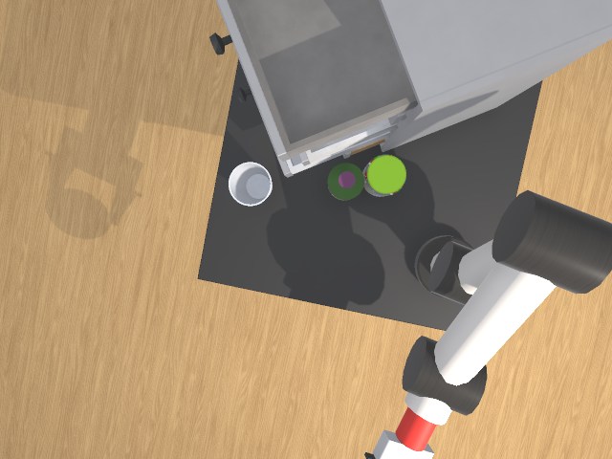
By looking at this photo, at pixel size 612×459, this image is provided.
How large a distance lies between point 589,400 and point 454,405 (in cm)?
153.4

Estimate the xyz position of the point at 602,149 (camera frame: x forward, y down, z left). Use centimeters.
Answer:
(183.9, -31.8, -118.4)

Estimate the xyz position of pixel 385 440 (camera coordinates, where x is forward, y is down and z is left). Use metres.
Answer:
(0.775, 0.354, -0.134)

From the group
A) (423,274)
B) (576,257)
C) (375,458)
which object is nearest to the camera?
(576,257)

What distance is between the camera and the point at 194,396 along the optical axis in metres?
1.977

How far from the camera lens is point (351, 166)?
0.860 m

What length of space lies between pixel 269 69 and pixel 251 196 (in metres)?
0.388

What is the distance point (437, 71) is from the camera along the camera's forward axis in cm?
54.8

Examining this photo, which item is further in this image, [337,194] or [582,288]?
[337,194]

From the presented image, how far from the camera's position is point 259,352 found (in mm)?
1953

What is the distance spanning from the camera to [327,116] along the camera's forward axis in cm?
63.7

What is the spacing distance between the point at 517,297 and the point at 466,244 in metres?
0.358

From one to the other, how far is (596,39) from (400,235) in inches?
20.56

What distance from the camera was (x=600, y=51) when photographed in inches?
71.71

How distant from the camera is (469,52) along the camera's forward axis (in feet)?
1.789

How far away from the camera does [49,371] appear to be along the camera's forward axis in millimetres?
2006

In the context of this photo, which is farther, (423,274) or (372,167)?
(423,274)
